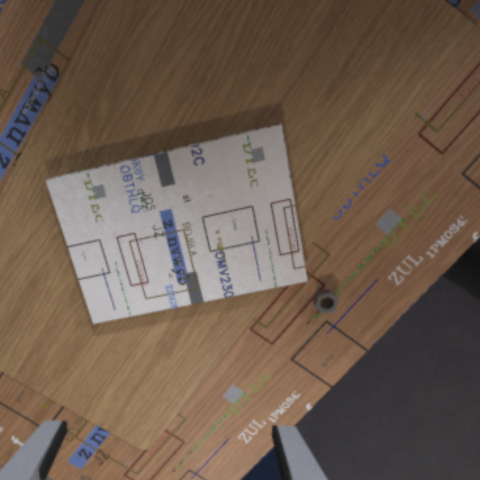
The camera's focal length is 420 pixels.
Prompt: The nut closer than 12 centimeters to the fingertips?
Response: no

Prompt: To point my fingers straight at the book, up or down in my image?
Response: up

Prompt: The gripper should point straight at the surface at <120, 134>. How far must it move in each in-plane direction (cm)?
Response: 6.0 to the left and 9.6 up

